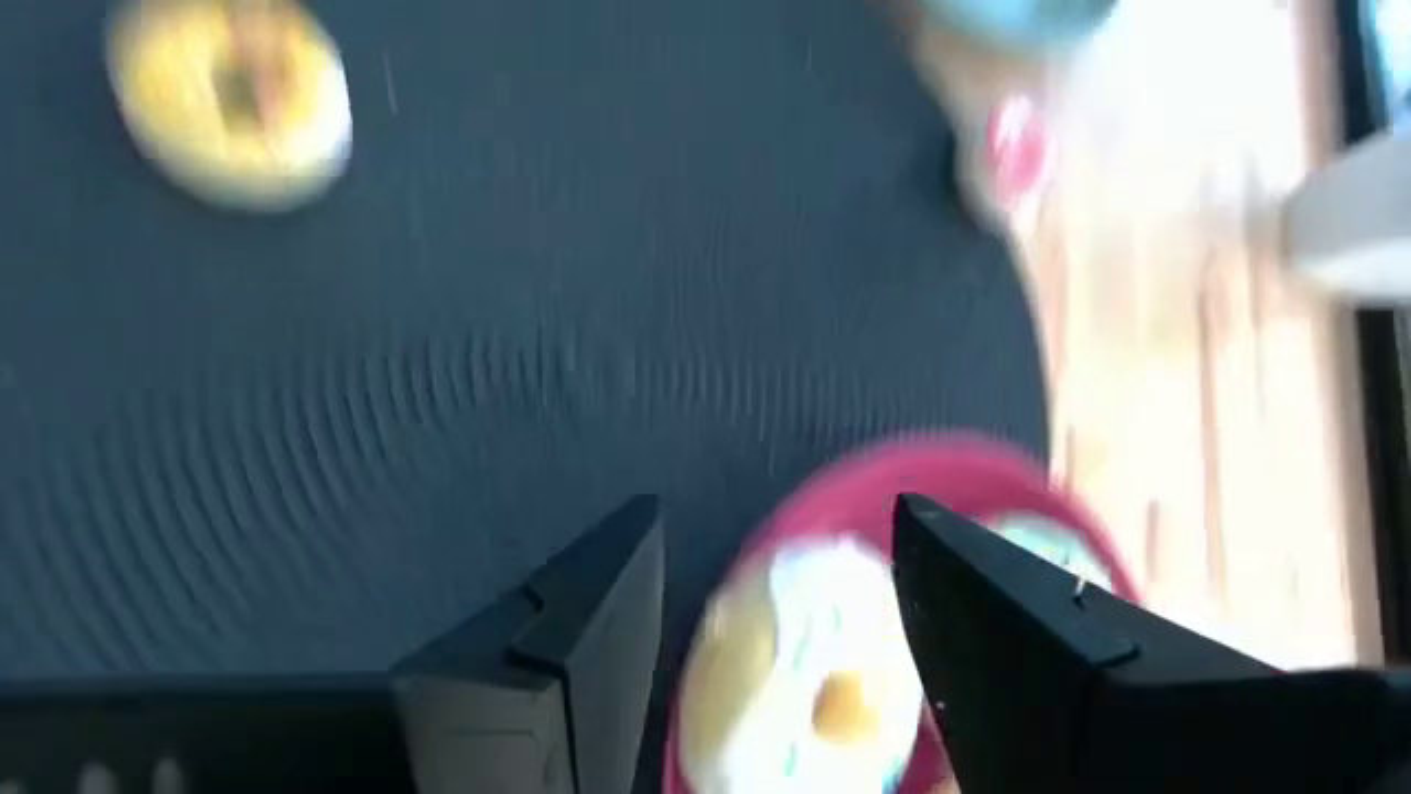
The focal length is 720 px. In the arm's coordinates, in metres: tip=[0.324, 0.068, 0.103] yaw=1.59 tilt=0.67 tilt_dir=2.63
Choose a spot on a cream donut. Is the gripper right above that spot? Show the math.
Cream donut: at (814, 671)
Spot straight below the gripper: (616, 535)
Gap right in the image ≈ 0.038 m
Gap up in the image ≈ -0.033 m
Image right, in the arm's axes = (cos(yaw), sin(yaw)) = (cos(1.59), sin(1.59)) = (-0.019, 1.000)
Image up, in the arm's axes = (-sin(yaw), cos(yaw)) = (-1.000, -0.019)
Move = gap right * image right + gap up * image up = 0.038 * (-0.019, 1.000) + (-0.033) * (-1.000, -0.019) = (0.032, 0.039) m
Target = tip + move = (0.324, 0.068) + (0.032, 0.039) = (0.356, 0.107) m
Distance to move = sqrt(0.032^2 + 0.039^2) = 0.050 m
Lined up (within 0.02 m)? 0.050 >= 0.02, so no
